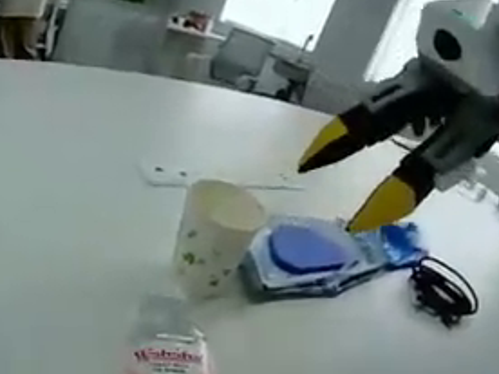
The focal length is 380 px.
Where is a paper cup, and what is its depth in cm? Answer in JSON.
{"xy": [223, 217], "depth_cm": 28.6}
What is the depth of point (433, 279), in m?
0.509
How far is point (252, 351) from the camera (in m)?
0.290
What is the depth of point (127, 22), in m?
1.329
